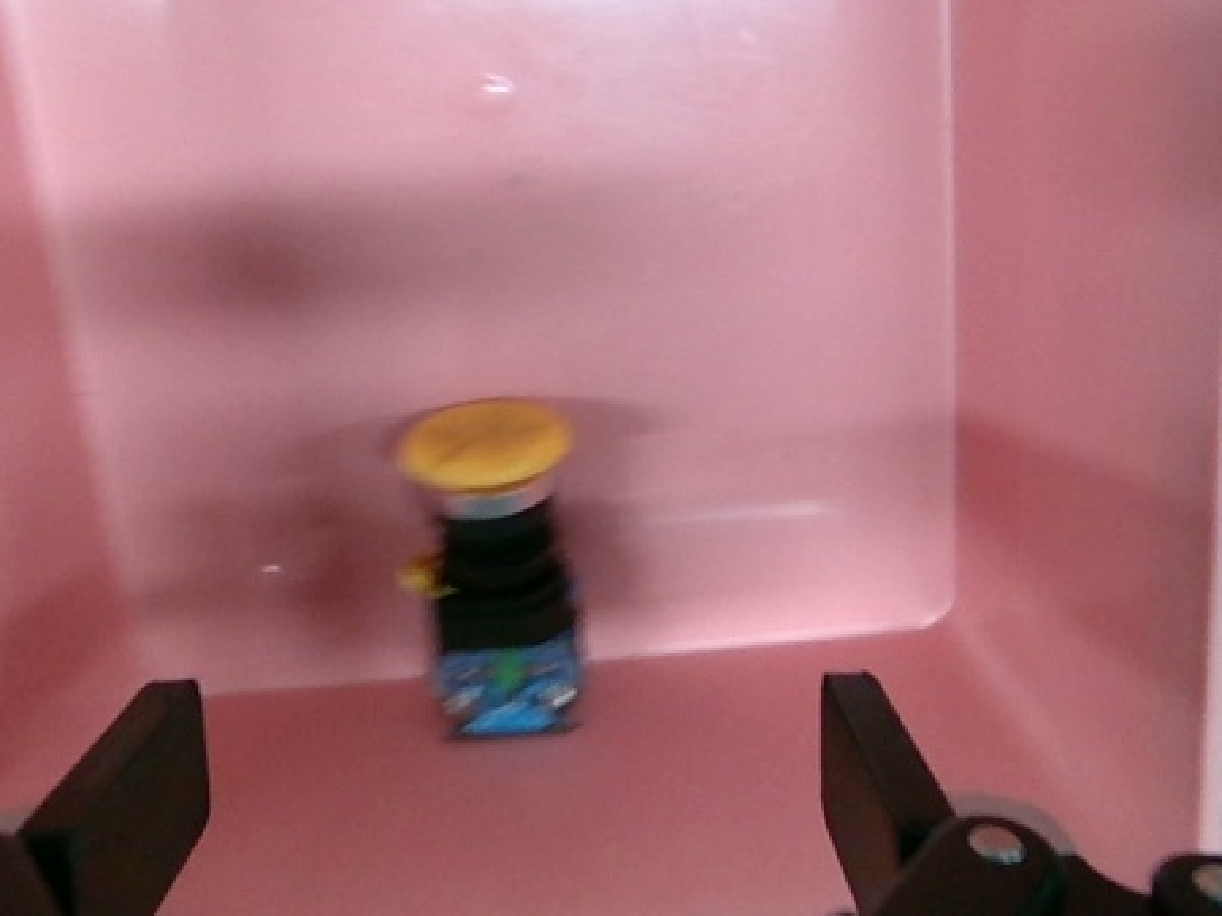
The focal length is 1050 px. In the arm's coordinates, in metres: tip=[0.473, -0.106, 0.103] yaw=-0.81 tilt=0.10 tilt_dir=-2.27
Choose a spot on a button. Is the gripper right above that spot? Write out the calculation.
Button: pixel (499, 602)
Where the gripper would land: (528, 507)
Error right in the picture ≈ -0.006 m
Error up in the picture ≈ -0.024 m
Picture right, in the arm's axes = (cos(yaw), sin(yaw)) = (cos(-0.81), sin(-0.81)) = (0.689, -0.724)
Picture up, in the arm's axes = (-sin(yaw), cos(yaw)) = (0.724, 0.689)
Move = error right · picture right + error up · picture up = -0.006 · (0.689, -0.724) + (-0.024) · (0.724, 0.689) = (-0.022, -0.012) m
Goal = tip + move = (0.473, -0.106) + (-0.022, -0.012) = (0.451, -0.118) m
Length of the move = √((-0.022)² + (-0.012)²) = 0.025 m
Lined up (within 0.02 m)? 0.025 ≥ 0.02, so no
